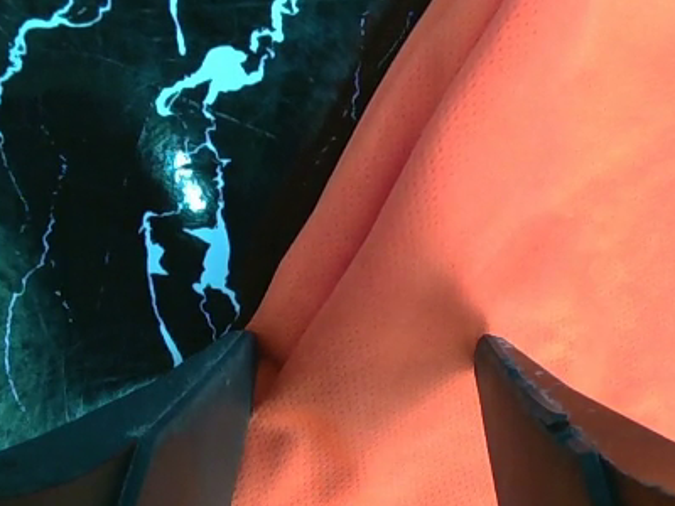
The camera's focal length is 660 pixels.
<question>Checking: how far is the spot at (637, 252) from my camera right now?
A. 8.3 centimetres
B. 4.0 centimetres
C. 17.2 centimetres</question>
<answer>C. 17.2 centimetres</answer>
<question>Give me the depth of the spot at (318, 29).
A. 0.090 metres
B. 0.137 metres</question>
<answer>B. 0.137 metres</answer>
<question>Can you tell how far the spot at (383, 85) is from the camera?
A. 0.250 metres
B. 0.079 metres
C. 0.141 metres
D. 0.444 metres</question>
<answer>C. 0.141 metres</answer>
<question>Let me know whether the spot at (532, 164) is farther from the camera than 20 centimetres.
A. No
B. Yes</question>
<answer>A. No</answer>
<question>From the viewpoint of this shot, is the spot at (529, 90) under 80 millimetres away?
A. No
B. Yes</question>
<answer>A. No</answer>
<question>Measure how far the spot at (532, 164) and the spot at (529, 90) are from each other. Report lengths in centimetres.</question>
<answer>1.7 centimetres</answer>
